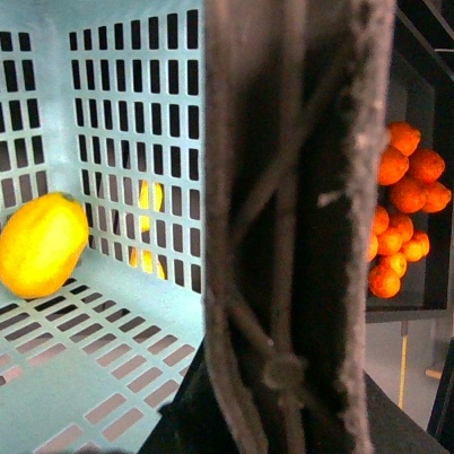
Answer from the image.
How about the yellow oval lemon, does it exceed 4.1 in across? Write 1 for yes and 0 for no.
0

